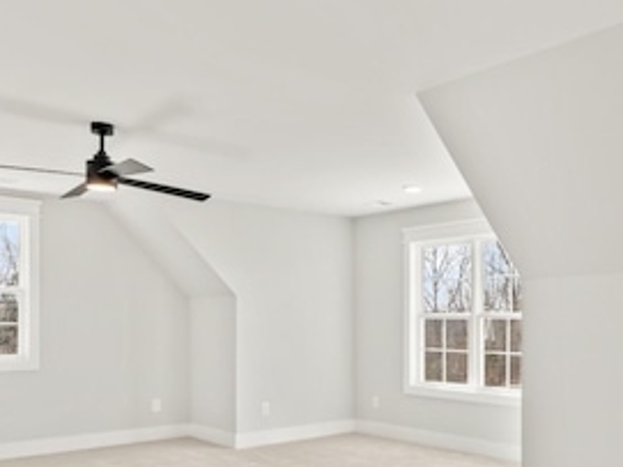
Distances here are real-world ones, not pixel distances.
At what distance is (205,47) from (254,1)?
20.5 inches

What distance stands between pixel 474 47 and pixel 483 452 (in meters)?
4.14

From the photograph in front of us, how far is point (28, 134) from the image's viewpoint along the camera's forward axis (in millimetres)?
4704

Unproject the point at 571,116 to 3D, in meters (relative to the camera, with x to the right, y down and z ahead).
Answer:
(1.21, -0.54, 3.08)

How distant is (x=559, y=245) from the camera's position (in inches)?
143

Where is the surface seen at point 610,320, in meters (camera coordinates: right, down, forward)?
(1.66, 0.48, 3.51)

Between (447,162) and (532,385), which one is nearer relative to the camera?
(532,385)

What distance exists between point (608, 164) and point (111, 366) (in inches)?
214

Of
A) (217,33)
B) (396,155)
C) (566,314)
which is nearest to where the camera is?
(217,33)

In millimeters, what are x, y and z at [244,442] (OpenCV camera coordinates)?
(-636, 2076, 6602)

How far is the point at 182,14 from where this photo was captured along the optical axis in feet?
9.44

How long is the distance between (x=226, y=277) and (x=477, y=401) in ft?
8.79

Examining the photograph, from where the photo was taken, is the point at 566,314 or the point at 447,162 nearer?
the point at 566,314

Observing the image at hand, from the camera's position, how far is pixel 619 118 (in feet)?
9.64

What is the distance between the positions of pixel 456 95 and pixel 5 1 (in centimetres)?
193

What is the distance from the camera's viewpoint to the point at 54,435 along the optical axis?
21.7 feet

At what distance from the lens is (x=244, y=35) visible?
3.04m

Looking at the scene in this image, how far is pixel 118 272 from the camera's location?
23.5 feet

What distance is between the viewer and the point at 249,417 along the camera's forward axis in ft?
22.0

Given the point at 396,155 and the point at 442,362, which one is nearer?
the point at 396,155

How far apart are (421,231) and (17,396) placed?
407 centimetres

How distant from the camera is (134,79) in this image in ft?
11.9

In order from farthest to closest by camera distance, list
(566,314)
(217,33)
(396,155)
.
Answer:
(396,155) > (566,314) > (217,33)
